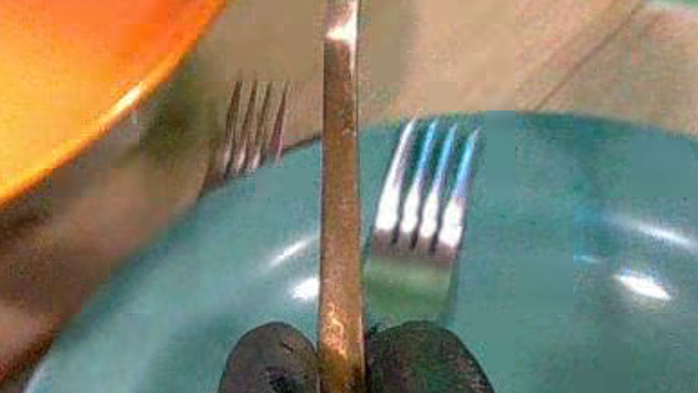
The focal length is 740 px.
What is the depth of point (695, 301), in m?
0.163
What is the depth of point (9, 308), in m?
0.225
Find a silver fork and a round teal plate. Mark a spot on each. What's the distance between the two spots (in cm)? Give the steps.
Silver fork: at (418, 229), depth ≈ 17.8 cm
Round teal plate: at (659, 288), depth ≈ 16.8 cm
Difference across the image ≈ 5.5 cm
Depth difference = 17.8 − 16.8 = 1.0 cm
Straight-line distance = √(difference across the image² + depth difference²) = √(5.5² + 1.0²) = 5.6 cm
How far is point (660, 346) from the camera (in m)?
0.164
